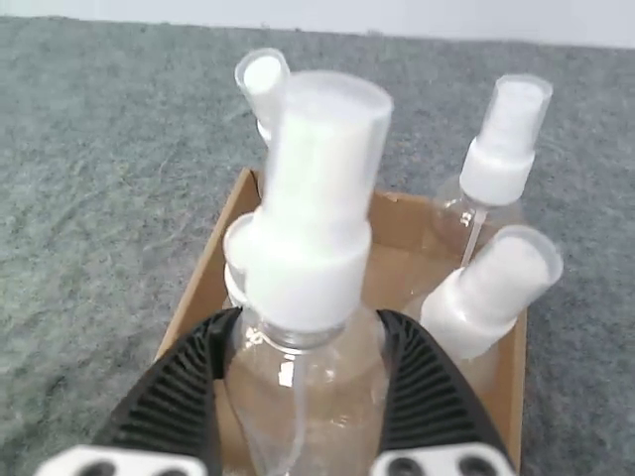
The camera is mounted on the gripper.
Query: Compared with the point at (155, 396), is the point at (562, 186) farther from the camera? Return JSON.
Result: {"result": true}
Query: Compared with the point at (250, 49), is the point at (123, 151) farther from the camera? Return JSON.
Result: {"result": false}
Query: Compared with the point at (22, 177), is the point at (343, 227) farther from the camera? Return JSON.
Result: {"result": false}
